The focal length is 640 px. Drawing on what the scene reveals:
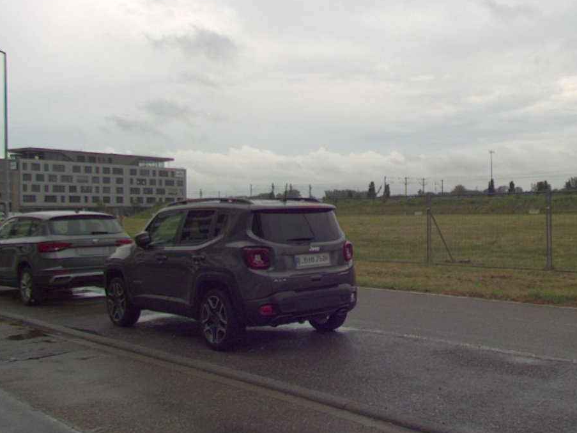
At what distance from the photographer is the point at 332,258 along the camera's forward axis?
7.47m

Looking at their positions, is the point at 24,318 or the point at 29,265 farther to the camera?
the point at 29,265

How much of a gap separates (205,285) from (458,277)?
718cm

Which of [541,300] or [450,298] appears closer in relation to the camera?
[541,300]

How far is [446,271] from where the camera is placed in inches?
569

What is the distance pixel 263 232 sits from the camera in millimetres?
7119

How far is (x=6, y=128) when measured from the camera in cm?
2988

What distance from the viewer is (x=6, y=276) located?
12.4 meters

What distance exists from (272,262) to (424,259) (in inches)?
405

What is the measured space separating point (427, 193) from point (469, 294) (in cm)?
630

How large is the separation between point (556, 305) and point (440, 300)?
183 cm

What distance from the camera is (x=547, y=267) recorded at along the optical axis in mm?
15072

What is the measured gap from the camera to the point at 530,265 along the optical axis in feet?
51.7

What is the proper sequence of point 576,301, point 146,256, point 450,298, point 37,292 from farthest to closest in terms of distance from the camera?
point 37,292 > point 450,298 > point 576,301 > point 146,256

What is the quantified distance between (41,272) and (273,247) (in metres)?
5.94

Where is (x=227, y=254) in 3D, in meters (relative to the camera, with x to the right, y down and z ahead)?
(-0.64, 0.41, 7.20)

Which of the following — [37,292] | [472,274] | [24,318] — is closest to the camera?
[24,318]

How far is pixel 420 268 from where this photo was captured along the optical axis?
15385 mm

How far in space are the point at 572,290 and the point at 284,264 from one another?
17.5 ft

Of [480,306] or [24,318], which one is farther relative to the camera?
[24,318]

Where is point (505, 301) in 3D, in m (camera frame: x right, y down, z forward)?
(3.41, 1.31, 9.63)

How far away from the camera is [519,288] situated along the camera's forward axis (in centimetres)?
1040

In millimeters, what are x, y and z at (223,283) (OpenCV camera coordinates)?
(-740, 775, 7784)
